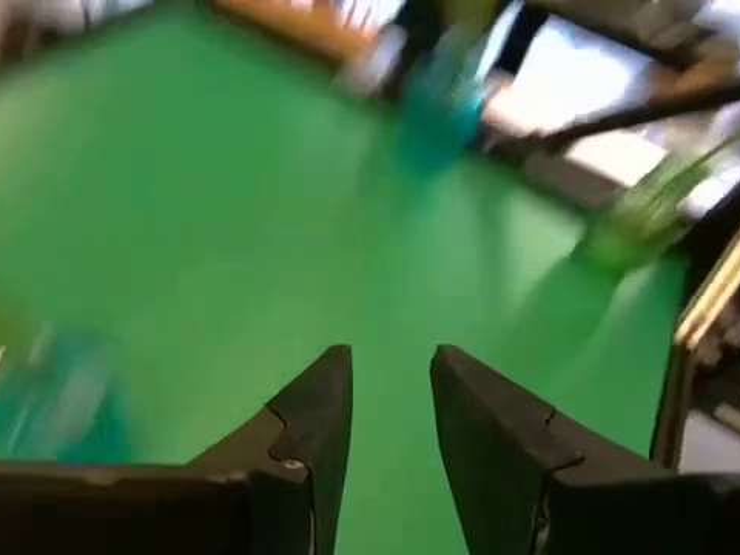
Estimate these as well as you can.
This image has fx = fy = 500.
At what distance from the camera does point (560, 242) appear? 53.2cm
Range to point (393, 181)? 54.0cm
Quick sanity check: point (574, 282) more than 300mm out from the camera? yes
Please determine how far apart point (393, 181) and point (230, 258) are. 20.4cm
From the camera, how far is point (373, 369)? 38.9cm
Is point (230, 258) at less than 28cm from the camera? no
